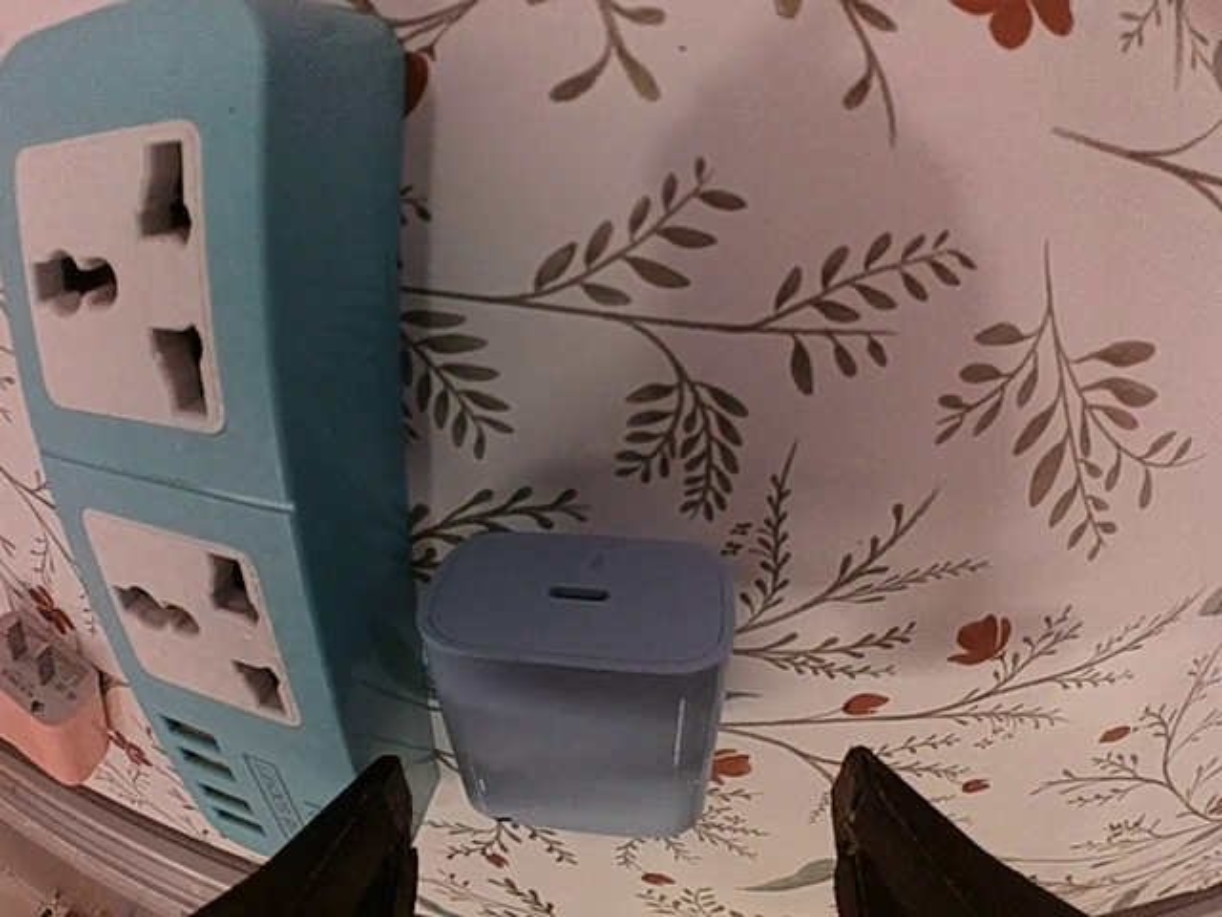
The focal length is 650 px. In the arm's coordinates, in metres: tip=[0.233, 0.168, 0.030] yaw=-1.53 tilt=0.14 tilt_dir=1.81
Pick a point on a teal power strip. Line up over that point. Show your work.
Teal power strip: pixel (201, 151)
Going straight down, the gripper lands at: (621, 790)
Gap right in the image ≈ -0.037 m
Gap up in the image ≈ 0.094 m
Image right, in the arm's axes = (cos(yaw), sin(yaw)) = (cos(-1.53), sin(-1.53)) = (0.041, -0.999)
Image up, in the arm's axes = (-sin(yaw), cos(yaw)) = (0.999, 0.041)
Move = gap right · image right + gap up · image up = -0.037 · (0.041, -0.999) + 0.094 · (0.999, 0.041) = (0.092, 0.041) m
Goal = tip + move = (0.233, 0.168) + (0.092, 0.041) = (0.325, 0.209) m
Length of the move = √(0.092² + 0.041²) = 0.101 m
Lined up to begin with (within 0.02 m)? 0.101 ≥ 0.02, so no
